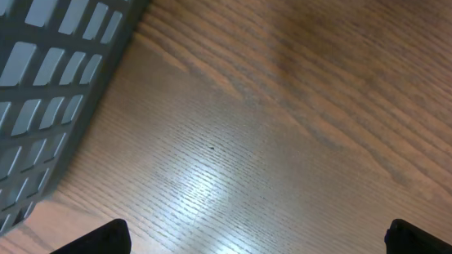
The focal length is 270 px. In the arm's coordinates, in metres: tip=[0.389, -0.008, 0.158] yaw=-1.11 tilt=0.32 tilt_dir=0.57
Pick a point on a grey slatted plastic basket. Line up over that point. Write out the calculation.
Grey slatted plastic basket: at (61, 33)
Going straight down, the gripper lands at: (260, 153)
Gap right in the image ≈ -0.115 m
Gap up in the image ≈ 0.087 m
Image right, in the arm's axes = (cos(yaw), sin(yaw)) = (cos(-1.11), sin(-1.11)) = (0.445, -0.896)
Image up, in the arm's axes = (-sin(yaw), cos(yaw)) = (0.896, 0.445)
Move = gap right · image right + gap up · image up = -0.115 · (0.445, -0.896) + 0.087 · (0.896, 0.445) = (0.027, 0.142) m
Target = tip + move = (0.389, -0.008) + (0.027, 0.142) = (0.416, 0.134) m
Length of the move = √(0.027² + 0.142²) = 0.145 m
Lined up before the move (within 0.02 m)? 0.145 ≥ 0.02, so no
